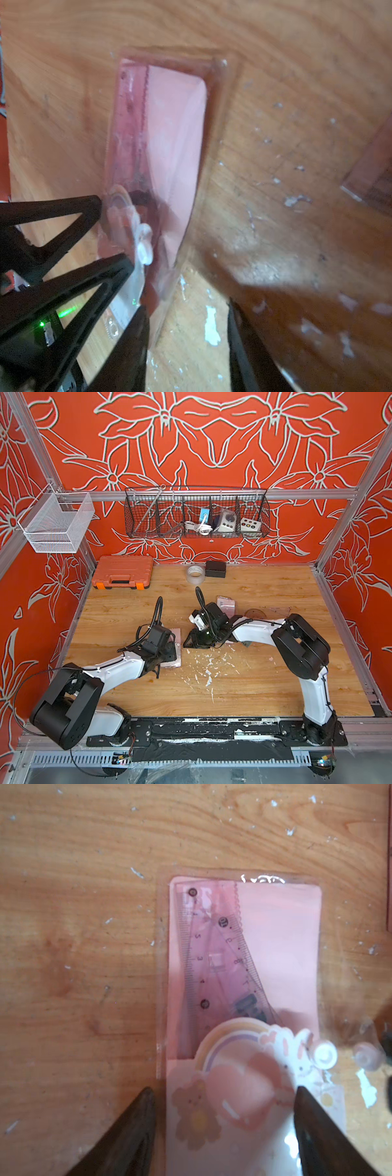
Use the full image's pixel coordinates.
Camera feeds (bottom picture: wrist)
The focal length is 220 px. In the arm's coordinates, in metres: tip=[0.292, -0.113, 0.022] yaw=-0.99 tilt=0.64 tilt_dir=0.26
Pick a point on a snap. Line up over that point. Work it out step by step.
Snap: at (326, 1055)
Going straight down, the gripper lands at: (218, 1090)
Gap right in the picture ≈ 0.048 m
Gap up in the picture ≈ 0.015 m
Picture right, in the arm's axes = (cos(yaw), sin(yaw)) = (cos(-0.99), sin(-0.99)) = (0.549, -0.836)
Picture up, in the arm's axes = (-sin(yaw), cos(yaw)) = (0.836, 0.549)
Move = gap right · picture right + gap up · picture up = 0.048 · (0.549, -0.836) + 0.015 · (0.836, 0.549) = (0.039, -0.032) m
Target = tip + move = (0.292, -0.113) + (0.039, -0.032) = (0.331, -0.145) m
Length of the move = √(0.039² + (-0.032)²) = 0.050 m
Lined up already (within 0.02 m)? 0.050 ≥ 0.02, so no
